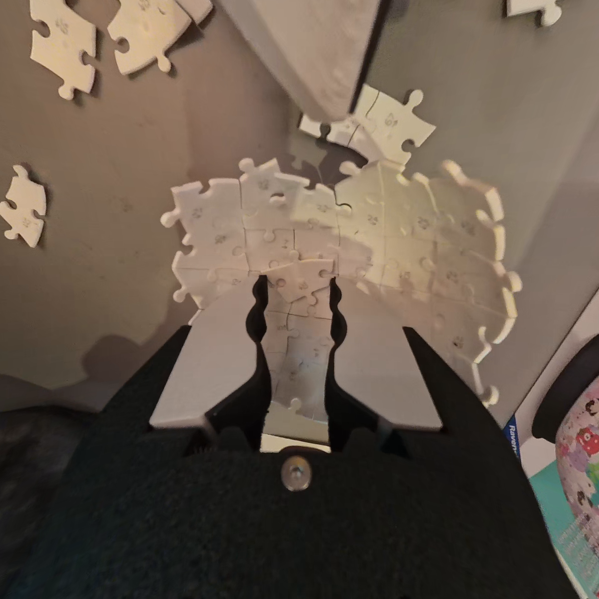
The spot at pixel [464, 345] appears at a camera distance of 9 cm.
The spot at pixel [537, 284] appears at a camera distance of 14 cm.
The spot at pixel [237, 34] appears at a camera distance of 11 cm.
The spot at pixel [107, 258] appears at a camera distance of 16 cm.
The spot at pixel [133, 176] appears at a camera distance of 14 cm.
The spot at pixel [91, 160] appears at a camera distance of 14 cm.
